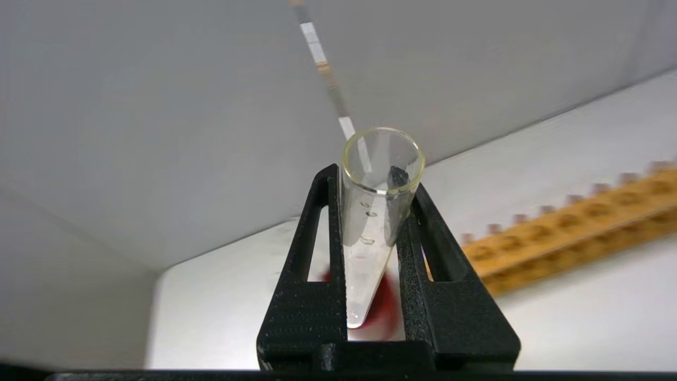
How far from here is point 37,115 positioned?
13.58 inches

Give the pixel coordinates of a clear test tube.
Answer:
(369,237)

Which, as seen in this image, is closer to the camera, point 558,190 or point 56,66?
point 56,66

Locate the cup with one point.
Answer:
(385, 312)

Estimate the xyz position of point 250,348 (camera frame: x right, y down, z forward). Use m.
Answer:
(-0.112, 0.214, 0.452)

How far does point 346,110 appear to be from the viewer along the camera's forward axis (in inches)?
16.34

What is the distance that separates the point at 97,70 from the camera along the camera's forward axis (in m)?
0.322

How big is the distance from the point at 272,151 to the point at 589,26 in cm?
41.2

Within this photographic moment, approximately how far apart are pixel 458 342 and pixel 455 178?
46.2cm

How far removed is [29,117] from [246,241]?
31.6cm

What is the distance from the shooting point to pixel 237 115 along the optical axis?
0.389 m

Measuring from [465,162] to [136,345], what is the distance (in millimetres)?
820

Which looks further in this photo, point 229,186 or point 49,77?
point 229,186

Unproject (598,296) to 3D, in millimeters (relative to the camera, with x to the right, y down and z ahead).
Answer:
(279, 115, 358)

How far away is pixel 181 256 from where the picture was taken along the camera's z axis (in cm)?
57.2

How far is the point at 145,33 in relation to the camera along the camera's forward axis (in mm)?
306

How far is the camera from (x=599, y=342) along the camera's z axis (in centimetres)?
33.6

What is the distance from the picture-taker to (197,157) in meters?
0.424

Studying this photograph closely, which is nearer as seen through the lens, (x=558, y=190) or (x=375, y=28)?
(x=375, y=28)
